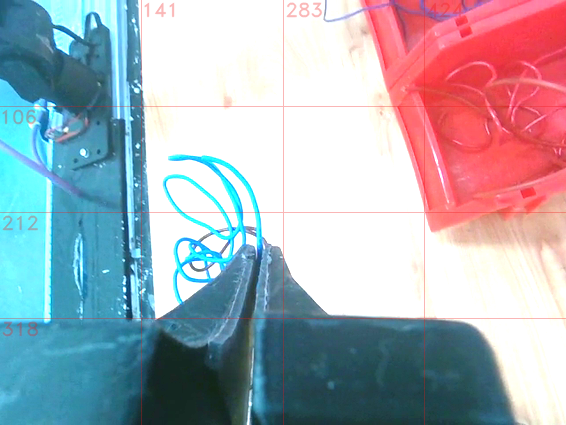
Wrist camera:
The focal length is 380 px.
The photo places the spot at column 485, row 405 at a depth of 3.1 cm.
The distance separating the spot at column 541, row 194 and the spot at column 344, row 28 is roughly 24.9 cm.
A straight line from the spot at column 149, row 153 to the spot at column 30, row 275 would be 22.9 cm long.
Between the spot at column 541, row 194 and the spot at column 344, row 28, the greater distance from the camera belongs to the spot at column 344, row 28.
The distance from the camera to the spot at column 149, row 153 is 44.5 cm.
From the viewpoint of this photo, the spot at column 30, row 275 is 47.7 cm away.
